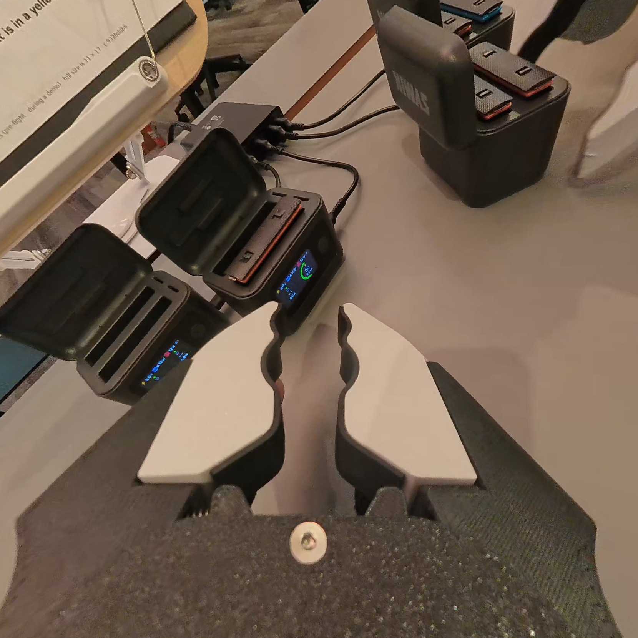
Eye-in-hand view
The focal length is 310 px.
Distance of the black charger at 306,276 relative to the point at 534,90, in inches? ~5.5 in.
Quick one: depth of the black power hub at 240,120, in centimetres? ~31.1 cm.
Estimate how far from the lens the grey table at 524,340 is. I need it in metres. ~0.149 m.
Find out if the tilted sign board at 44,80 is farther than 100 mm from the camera Yes.
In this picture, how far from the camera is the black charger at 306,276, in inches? ~7.2 in.
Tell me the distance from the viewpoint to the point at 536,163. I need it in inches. ~6.9 in.
